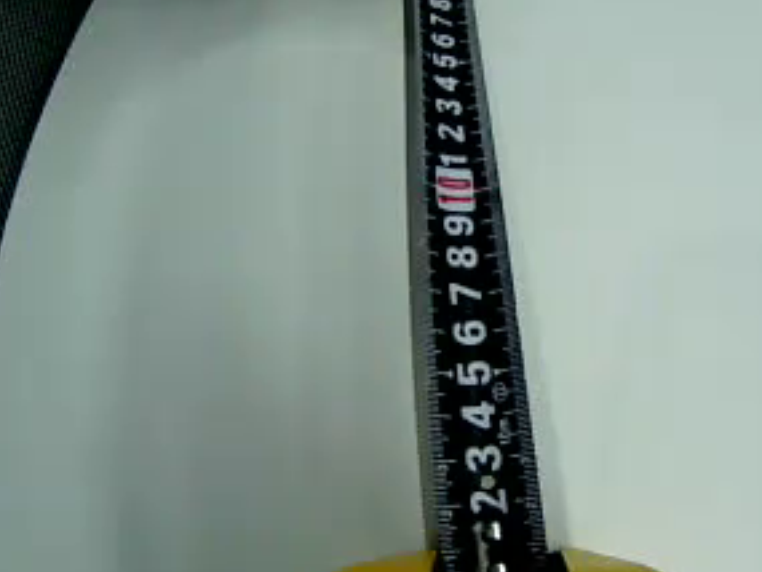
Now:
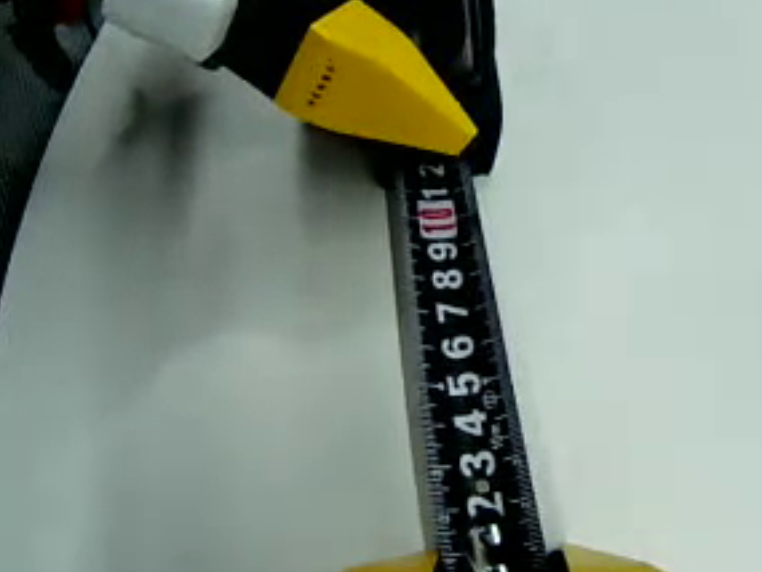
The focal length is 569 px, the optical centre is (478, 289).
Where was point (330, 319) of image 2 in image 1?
[341, 31]
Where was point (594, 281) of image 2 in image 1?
[549, 15]
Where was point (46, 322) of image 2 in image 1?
[107, 59]
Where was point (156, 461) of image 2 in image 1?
[184, 130]
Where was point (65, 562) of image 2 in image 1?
[86, 220]
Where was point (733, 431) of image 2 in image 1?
[654, 119]
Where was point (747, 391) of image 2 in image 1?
[668, 96]
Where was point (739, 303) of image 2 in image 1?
[668, 41]
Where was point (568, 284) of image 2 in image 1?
[527, 14]
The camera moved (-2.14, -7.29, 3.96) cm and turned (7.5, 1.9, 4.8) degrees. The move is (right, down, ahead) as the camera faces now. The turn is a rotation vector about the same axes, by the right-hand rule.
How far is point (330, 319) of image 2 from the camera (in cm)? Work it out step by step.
Match in image 1: (341, 31)
Lens distortion: too large to triangulate
Depth ≈ 15.7 cm
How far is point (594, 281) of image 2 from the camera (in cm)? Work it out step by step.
Match in image 1: (549, 15)
Lens distortion: too large to triangulate
Depth ≈ 15.9 cm
